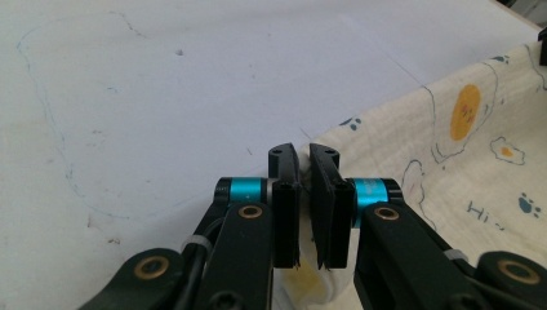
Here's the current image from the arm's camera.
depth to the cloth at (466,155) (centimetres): 20
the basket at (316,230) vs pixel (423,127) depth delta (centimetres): no basket visible
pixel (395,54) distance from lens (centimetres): 28
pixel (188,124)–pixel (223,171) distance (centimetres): 4
